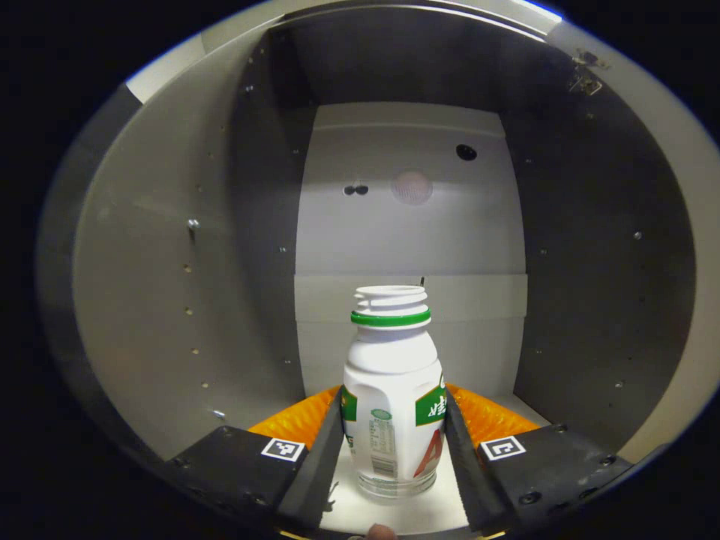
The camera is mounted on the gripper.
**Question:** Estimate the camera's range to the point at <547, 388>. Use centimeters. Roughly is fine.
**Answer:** around 21 cm

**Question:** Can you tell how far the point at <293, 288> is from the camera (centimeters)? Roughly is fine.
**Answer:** around 34 cm

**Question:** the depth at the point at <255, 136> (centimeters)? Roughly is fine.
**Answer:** around 20 cm

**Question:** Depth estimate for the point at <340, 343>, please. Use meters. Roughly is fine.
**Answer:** around 0.33 m

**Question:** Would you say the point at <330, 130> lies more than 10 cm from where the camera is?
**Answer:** yes

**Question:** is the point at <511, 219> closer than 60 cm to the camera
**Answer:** yes

